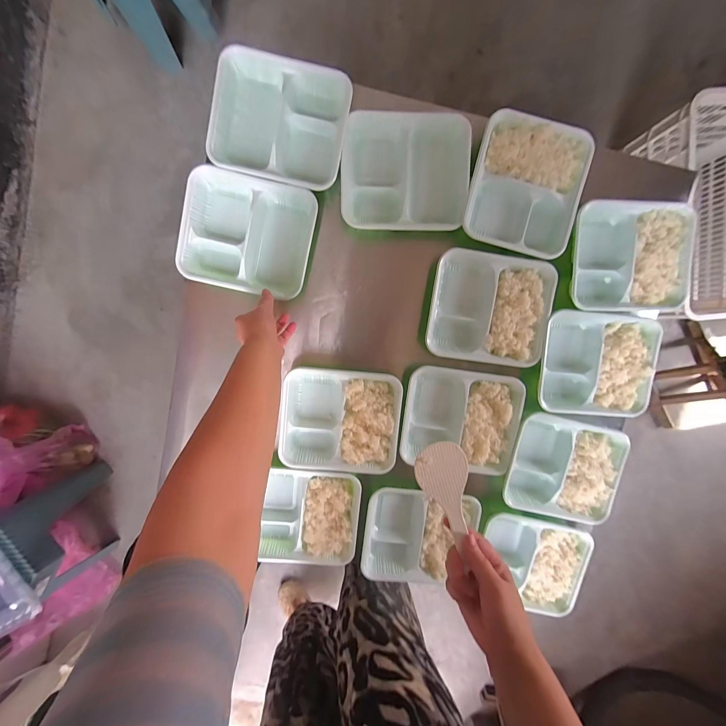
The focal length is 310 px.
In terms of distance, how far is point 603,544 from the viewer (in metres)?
1.354

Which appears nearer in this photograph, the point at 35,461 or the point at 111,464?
the point at 35,461

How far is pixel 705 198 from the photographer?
1000 millimetres

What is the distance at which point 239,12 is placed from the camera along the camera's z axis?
0.994 m

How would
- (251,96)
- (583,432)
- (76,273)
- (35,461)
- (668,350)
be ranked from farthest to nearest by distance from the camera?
(668,350) → (76,273) → (35,461) → (583,432) → (251,96)

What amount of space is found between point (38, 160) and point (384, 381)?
1.410 metres

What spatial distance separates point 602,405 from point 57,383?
5.220 feet

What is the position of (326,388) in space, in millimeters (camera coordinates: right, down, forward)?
(-70, 50, 598)

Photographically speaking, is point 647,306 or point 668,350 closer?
point 647,306

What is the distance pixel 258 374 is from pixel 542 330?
49.6 centimetres

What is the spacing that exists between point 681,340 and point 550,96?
961mm

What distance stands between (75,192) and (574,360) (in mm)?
1546

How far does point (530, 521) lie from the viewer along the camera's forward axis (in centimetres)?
63.8

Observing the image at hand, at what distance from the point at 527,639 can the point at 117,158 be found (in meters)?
1.566

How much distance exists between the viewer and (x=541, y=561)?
0.624 metres

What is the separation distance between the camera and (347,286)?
79.3 centimetres

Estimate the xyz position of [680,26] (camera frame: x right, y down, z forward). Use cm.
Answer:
(91.5, -96.7, 89.3)

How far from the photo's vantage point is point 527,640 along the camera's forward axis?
0.337 m

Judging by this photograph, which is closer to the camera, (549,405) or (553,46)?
(549,405)

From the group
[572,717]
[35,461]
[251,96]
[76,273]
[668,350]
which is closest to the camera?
[572,717]

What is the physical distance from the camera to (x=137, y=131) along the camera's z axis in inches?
40.61

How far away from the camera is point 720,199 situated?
3.142ft

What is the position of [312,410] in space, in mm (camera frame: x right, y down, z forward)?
(-98, 92, 606)
